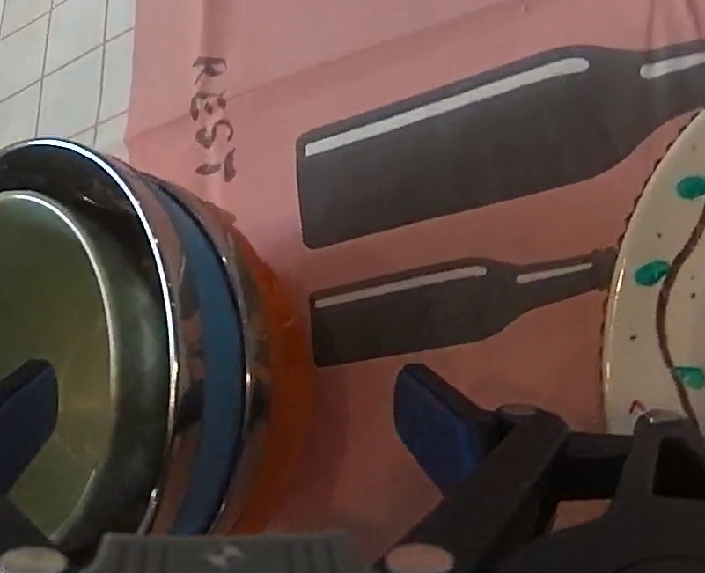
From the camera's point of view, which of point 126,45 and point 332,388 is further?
point 126,45

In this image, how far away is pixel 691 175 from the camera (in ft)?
0.501

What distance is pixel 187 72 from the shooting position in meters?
0.261

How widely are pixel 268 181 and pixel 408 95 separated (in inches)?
2.34

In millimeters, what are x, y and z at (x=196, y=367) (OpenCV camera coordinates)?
(-28, 15, 117)

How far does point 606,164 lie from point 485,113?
4.3cm

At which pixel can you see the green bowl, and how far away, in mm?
[10, 275], 141 mm

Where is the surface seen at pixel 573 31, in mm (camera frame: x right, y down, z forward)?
(74, -78, 192)

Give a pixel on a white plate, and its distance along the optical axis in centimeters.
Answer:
(670,239), 15.4 centimeters

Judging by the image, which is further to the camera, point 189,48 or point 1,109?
point 1,109

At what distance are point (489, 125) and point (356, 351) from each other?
0.082m

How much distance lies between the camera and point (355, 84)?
8.87 inches

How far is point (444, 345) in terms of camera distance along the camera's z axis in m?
0.195

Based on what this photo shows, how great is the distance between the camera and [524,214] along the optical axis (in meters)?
0.191

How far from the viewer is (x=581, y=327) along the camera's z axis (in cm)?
17.9

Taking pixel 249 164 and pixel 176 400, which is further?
pixel 249 164

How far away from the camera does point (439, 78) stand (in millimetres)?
211

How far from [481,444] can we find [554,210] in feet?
0.338

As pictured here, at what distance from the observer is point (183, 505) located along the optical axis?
0.118m
